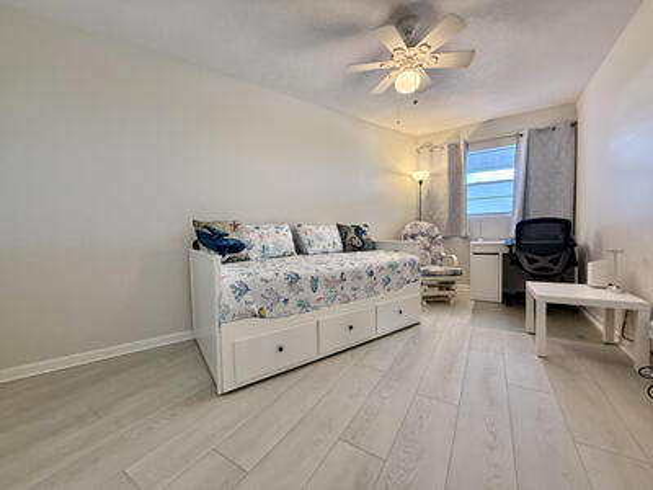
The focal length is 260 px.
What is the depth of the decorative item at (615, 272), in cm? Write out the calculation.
Edges: (615, 248), (615, 292)
Physical size ≈ 34.1 cm
Apparent size = 292 - 248 = 44 px
Depth = focal length × physical size / apparent size = 260 × 34.1 / 44 = 201.5 cm
